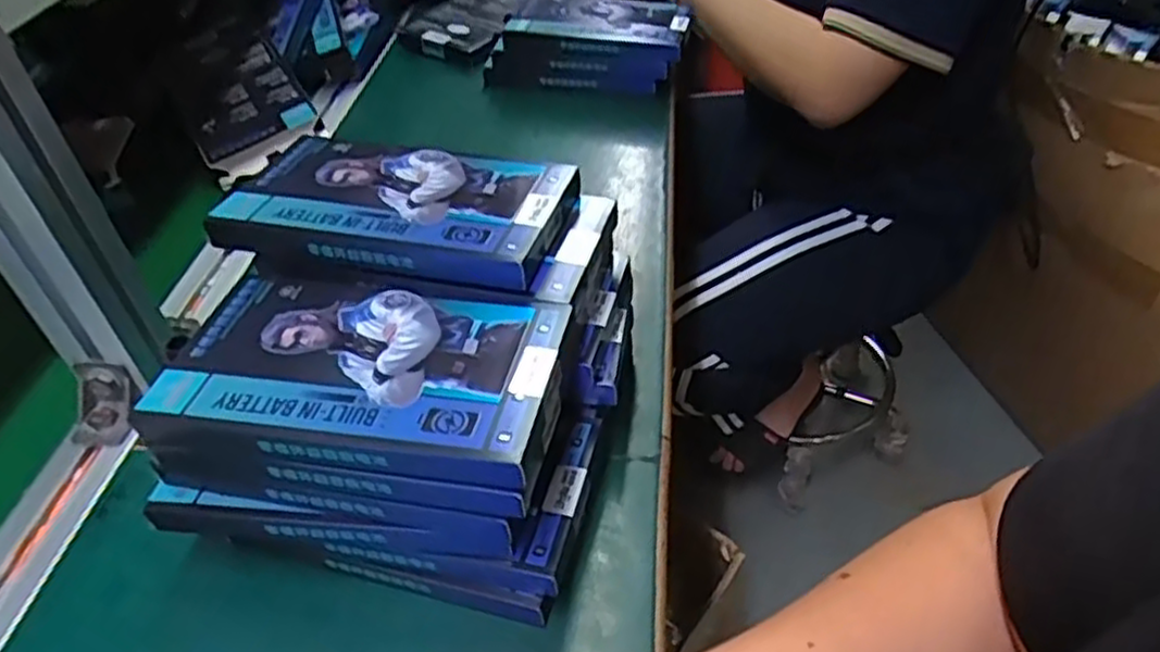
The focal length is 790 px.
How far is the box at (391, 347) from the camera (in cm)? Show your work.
Edge pixels: (166, 366), (560, 412)
Physical size ≈ 17.5 cm
Apparent size = √((560 - 166)² + (412 - 366)²) = 397 px
Distance from the camera = focal length × physical size / apparent size = 790 × 17.5 / 397 = 34.8 cm
